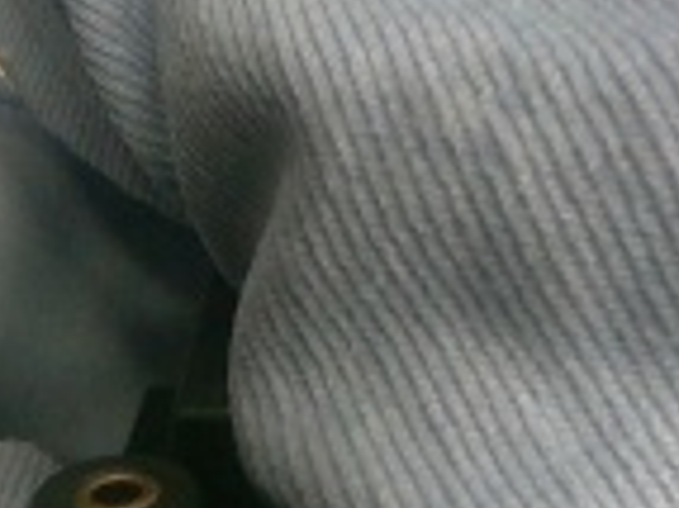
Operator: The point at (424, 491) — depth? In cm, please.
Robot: approx. 6.8 centimeters
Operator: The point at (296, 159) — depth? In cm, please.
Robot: approx. 7.3 centimeters
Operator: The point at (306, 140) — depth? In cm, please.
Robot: approx. 7.2 centimeters
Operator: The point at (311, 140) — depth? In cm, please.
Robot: approx. 7.2 centimeters
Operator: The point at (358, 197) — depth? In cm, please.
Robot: approx. 7.0 centimeters
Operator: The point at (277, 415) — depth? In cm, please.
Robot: approx. 7.2 centimeters
